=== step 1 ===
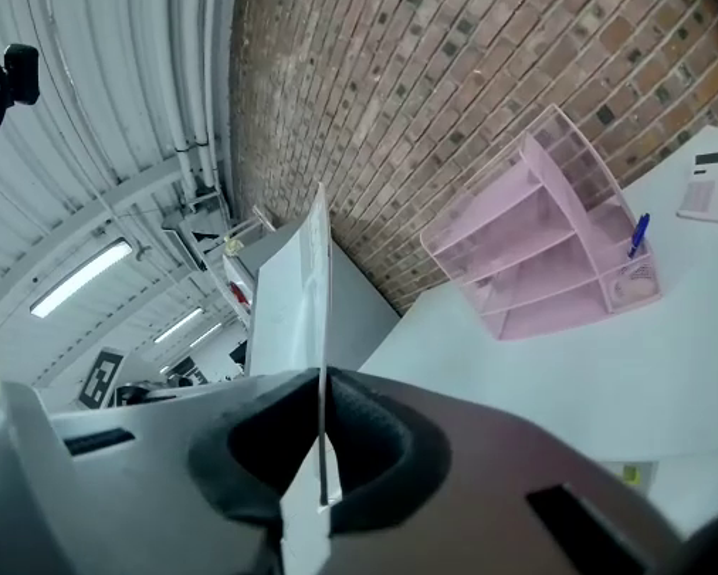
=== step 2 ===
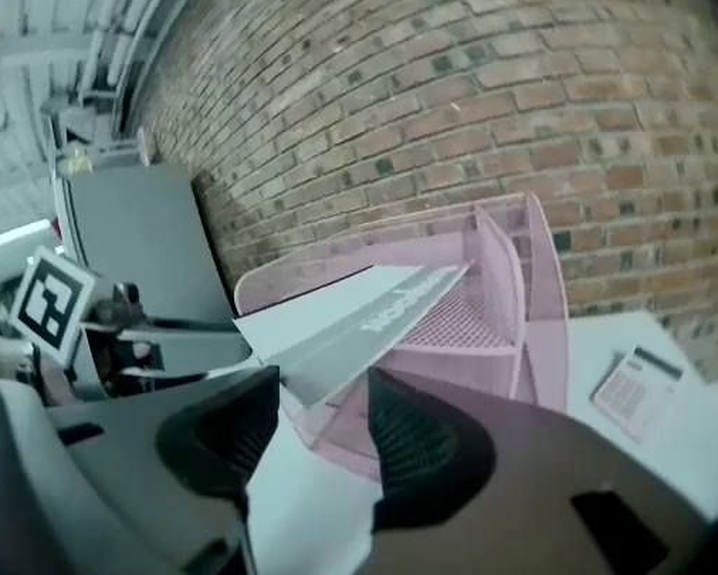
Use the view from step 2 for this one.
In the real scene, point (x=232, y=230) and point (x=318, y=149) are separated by 1.7 feet, point to point.
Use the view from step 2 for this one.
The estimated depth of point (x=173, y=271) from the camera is 2.1 feet.
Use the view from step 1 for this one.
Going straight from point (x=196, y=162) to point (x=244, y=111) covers 2.2 feet.
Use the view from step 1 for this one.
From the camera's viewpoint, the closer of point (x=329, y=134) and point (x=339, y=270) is point (x=329, y=134).
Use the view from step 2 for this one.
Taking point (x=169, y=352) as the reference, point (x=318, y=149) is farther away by 1.2 feet.
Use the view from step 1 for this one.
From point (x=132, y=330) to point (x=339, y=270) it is 13.6 feet.
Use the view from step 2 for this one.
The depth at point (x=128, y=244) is 1.5 feet.
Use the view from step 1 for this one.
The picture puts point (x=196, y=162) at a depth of 4.1 feet.
